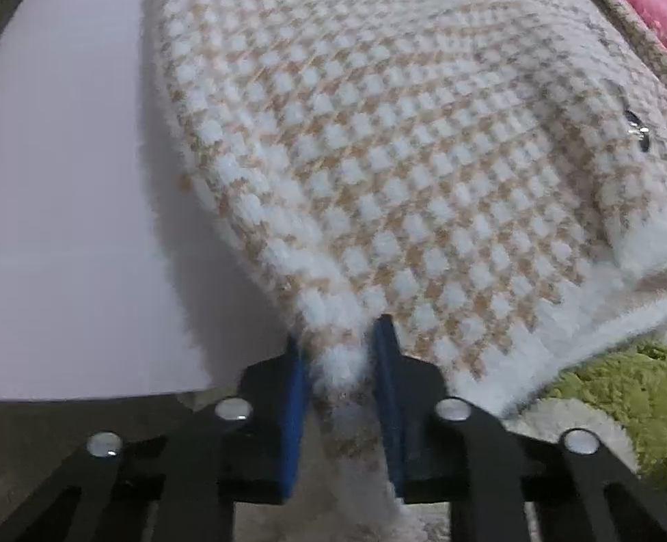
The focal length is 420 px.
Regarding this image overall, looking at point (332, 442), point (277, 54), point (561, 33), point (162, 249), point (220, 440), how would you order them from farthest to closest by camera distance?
1. point (561, 33)
2. point (277, 54)
3. point (162, 249)
4. point (332, 442)
5. point (220, 440)

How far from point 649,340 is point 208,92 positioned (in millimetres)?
217

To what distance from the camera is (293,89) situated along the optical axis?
14.1 centimetres

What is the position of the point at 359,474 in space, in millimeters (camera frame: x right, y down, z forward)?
(7, 54, 101)

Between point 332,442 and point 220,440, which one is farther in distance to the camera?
point 332,442

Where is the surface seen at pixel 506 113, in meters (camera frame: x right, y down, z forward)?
(0.074, -0.065, 0.159)

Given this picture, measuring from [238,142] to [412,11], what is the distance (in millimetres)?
125

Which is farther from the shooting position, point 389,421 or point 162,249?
point 162,249

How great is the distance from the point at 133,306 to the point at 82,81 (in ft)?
0.30

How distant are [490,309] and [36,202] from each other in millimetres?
155

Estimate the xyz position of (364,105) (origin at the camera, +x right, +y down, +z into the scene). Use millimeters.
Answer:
(11, -60, 144)

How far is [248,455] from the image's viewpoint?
7.3 centimetres

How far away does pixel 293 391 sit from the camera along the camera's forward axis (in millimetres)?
92

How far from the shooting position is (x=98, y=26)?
0.14 m

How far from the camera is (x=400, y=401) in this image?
88 millimetres

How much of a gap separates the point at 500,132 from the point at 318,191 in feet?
0.27

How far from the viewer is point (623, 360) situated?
130 mm

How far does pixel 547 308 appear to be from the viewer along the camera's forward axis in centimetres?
13.4

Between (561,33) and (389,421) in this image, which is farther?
(561,33)

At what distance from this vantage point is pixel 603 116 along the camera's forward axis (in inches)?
5.84

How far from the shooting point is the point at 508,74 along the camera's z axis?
0.556 feet

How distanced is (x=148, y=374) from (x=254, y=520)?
0.179 feet

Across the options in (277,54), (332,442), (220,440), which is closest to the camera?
(220,440)
